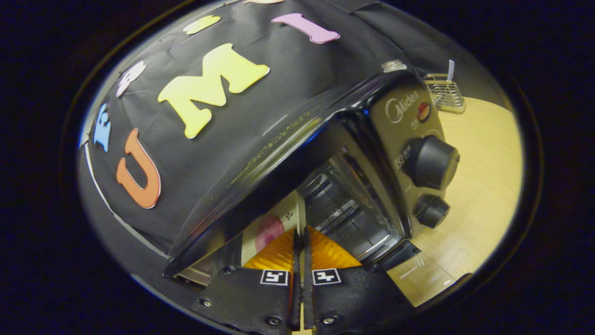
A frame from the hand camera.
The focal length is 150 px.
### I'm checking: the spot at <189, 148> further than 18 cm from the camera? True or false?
true

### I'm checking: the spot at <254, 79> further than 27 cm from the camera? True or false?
true

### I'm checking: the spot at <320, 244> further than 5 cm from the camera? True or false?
true

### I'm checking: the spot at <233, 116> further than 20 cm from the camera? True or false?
true

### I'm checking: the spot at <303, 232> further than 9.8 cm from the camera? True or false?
true

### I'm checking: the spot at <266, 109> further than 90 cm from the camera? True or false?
false

